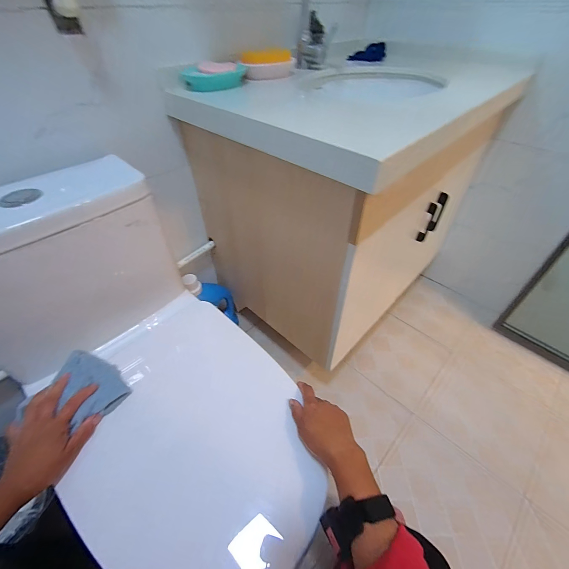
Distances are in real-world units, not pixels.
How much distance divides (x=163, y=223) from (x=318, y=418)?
67.2 centimetres

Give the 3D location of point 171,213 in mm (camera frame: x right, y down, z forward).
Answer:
(-319, -203, 815)

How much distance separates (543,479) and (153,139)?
133.3 cm

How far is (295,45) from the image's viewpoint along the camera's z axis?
0.77 metres

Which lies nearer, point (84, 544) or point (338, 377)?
point (84, 544)

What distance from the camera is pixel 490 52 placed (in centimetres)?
84.4

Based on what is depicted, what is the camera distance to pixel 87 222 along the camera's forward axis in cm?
47.4

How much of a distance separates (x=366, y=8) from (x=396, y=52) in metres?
0.17

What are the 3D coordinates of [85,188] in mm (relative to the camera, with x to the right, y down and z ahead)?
(-339, -163, 490)

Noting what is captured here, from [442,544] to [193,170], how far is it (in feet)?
3.66

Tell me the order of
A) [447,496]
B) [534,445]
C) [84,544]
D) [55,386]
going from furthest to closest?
[534,445] → [447,496] → [55,386] → [84,544]

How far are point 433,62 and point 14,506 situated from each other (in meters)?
1.40

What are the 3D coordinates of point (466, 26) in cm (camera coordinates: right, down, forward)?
(54.4, -77.0, 85.0)

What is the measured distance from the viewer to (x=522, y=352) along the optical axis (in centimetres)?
102.7

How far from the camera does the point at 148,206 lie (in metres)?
0.54

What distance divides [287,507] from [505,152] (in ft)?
3.81

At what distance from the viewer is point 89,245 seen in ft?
1.62

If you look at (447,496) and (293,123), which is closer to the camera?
(447,496)

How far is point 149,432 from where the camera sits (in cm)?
46.5

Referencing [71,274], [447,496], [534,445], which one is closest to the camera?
[71,274]

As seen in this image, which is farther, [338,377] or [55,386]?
[338,377]

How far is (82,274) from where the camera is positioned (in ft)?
1.69

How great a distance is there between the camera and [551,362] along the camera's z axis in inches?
39.67
